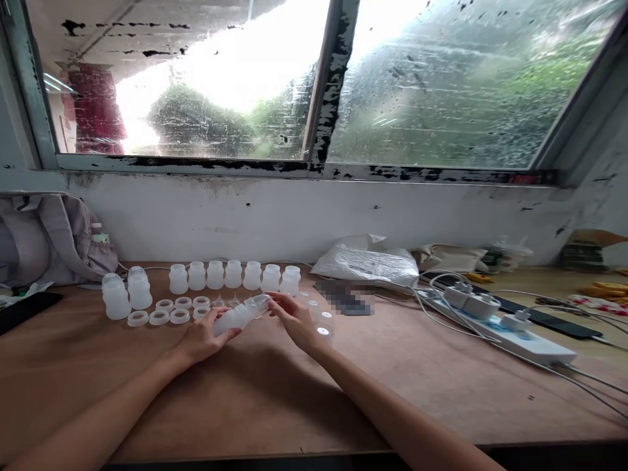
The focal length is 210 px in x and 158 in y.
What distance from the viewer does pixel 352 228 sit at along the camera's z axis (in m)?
0.914

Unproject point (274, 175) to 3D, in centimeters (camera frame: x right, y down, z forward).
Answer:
(-12.9, -27.3, 73.2)

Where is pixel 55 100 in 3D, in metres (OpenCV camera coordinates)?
(-2.303, -1.736, 1.179)

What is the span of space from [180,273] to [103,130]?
8.061 ft

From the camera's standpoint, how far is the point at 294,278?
57.9cm

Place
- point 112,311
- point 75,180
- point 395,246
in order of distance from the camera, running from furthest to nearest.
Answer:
point 395,246
point 75,180
point 112,311

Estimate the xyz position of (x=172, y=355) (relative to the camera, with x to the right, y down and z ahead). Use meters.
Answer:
(-0.202, 0.248, 0.262)

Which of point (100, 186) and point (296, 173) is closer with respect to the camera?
point (100, 186)

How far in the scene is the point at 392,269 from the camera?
78.6 centimetres

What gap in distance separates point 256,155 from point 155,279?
2.081 ft

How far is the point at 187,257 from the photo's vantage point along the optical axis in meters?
0.671

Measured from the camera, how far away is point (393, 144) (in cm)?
94.0

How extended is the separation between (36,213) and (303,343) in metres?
0.764

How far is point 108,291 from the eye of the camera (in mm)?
307

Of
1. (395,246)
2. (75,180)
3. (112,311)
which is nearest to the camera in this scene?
(112,311)

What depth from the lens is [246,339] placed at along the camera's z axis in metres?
0.396

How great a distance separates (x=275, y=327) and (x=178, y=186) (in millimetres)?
597

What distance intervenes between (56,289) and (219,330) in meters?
0.524

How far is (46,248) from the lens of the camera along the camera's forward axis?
324 millimetres

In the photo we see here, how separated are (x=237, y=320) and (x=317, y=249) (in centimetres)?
54.2

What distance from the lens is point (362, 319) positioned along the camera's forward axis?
0.581m

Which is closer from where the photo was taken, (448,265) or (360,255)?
(360,255)
